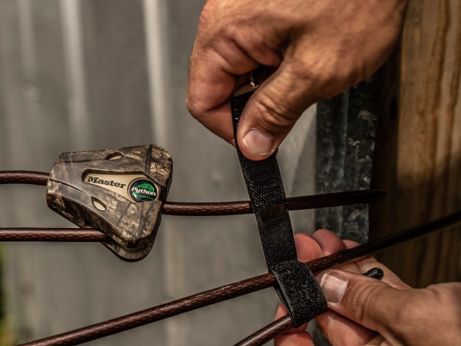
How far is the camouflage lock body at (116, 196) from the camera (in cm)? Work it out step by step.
Opposite edges: (45, 195), (167, 195)
Physical span ≈ 7.0 cm
Span in pixels = 167 - 45 = 122 px
Focal length ≈ 1130 px
Depth = focal length * physical span / span in pixels = 1130 * 7.0 / 122 = 64.8 cm
